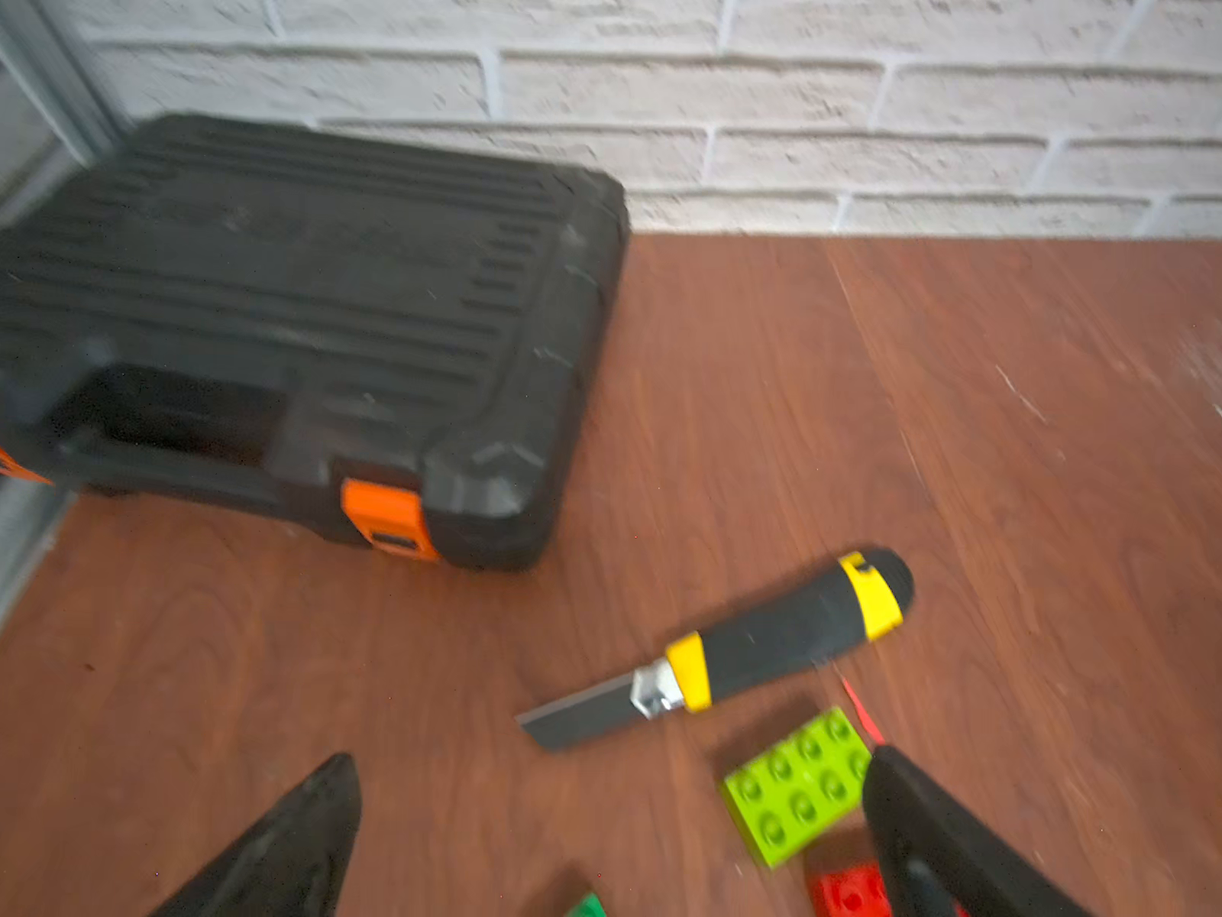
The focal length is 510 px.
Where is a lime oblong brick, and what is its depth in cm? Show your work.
Position in the image: (795, 785)
Edge pixels: (739, 830), (866, 745)
Size in pixels = √((866 − 739)² + (830 − 745)²) = 153 px
True size ≈ 6.6 cm
Depth = focal length × true size ÷ size in pixels = 510 × 6.6 ÷ 153 = 22.0 cm
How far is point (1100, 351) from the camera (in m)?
0.396
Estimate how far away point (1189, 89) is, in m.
0.417
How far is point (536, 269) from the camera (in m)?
0.301
